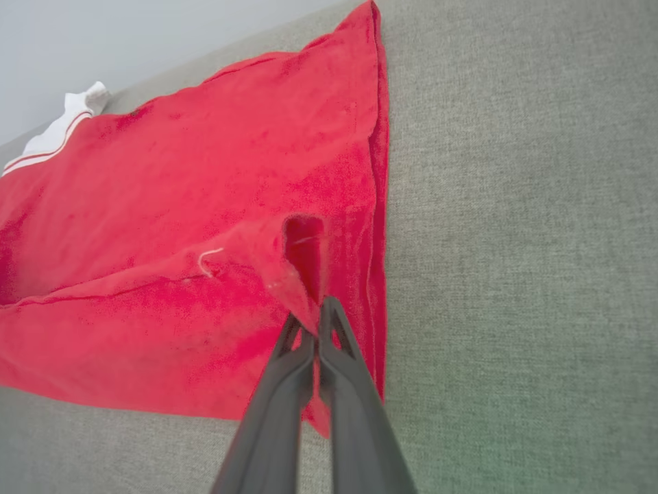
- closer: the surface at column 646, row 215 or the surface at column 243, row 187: surface at column 646, row 215
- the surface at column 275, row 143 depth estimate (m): 0.213
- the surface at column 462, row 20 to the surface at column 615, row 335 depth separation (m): 0.079
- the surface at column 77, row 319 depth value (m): 0.191
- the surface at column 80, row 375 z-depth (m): 0.185
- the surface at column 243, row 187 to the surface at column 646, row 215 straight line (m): 0.195
